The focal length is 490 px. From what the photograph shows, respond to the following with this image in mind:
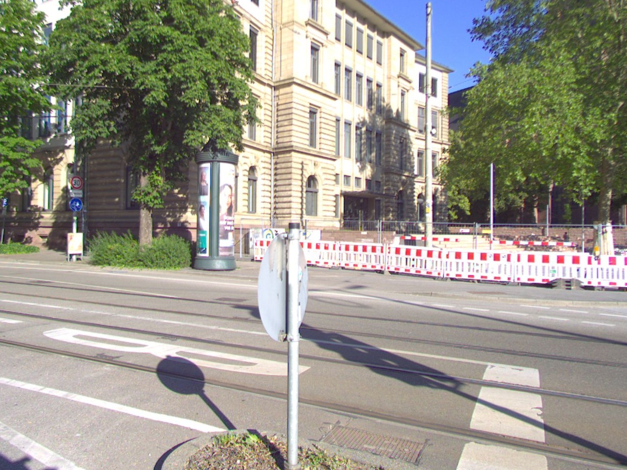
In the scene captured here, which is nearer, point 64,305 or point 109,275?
point 64,305

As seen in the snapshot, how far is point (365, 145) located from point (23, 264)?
28.8 meters

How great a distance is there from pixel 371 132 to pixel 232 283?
102ft

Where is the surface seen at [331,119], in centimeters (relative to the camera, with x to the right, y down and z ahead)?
(132, -832, 3658)

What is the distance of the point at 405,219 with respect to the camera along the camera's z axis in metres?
48.1

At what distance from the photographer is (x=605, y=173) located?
3086 cm

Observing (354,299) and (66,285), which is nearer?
(354,299)

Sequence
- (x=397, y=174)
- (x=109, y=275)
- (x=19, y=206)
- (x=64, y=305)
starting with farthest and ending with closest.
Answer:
(x=397, y=174)
(x=19, y=206)
(x=109, y=275)
(x=64, y=305)

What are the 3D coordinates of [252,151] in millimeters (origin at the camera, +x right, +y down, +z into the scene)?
(-3974, -5278, 31383)

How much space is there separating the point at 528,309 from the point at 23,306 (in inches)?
399

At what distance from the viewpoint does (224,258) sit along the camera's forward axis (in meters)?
18.1

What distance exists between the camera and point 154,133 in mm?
19248

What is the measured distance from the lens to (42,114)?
1080 inches

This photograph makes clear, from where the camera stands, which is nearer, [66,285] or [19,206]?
[66,285]

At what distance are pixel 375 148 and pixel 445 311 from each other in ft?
114

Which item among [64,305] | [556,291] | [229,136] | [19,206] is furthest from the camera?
[19,206]

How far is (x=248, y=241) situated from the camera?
27.4 meters

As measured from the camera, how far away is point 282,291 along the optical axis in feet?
42.9

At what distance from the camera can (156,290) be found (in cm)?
1186

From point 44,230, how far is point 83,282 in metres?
19.4

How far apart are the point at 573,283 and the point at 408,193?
3250cm

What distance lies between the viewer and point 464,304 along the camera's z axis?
11.5 metres

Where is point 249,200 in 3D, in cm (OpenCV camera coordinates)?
(-422, -224, 3203)
